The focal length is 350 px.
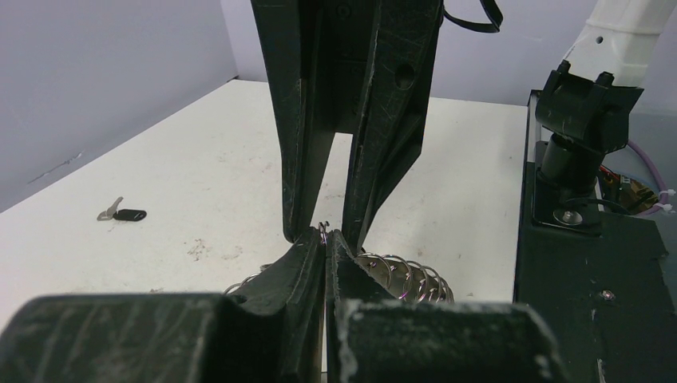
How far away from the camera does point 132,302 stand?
3.4cm

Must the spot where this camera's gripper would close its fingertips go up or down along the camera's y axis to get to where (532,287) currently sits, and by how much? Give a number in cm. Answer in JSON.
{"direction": "down", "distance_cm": 7.5}

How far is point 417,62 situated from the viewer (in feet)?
0.450

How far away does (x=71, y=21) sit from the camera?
1.883 feet

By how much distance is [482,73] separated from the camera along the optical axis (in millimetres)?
699

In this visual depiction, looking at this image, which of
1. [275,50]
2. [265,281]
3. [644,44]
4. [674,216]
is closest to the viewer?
[265,281]

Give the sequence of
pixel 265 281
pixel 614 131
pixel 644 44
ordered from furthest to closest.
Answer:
1. pixel 614 131
2. pixel 644 44
3. pixel 265 281

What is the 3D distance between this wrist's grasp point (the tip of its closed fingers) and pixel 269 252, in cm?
27.5

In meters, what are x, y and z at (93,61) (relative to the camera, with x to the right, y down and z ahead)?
(-0.441, -0.245, 0.620)

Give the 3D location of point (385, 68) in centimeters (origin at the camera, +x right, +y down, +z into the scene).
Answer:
(2.0, -5.2, 14.1)

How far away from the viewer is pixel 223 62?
0.906 m

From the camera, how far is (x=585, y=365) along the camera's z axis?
27.9 centimetres

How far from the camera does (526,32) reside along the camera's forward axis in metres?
0.627

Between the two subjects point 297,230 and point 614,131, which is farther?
point 614,131

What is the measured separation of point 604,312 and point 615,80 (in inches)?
8.85

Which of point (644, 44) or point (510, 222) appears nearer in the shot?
point (644, 44)

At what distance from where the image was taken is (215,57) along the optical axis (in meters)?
0.876

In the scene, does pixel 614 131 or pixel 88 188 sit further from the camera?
pixel 88 188

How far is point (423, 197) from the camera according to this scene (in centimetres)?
46.6

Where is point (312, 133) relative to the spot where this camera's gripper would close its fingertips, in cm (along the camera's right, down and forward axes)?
(-0.6, -4.5, 0.5)

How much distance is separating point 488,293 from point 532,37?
525 mm

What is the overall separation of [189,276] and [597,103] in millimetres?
473

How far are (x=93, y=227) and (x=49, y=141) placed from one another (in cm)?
24.2

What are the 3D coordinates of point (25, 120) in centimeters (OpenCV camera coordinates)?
(-50.2, -12.1, 55.2)

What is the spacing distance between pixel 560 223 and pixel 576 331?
0.139 m

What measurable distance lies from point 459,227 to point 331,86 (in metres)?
0.302

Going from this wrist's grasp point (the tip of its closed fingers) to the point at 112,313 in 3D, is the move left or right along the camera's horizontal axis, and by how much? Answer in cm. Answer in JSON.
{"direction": "left", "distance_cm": 1.7}
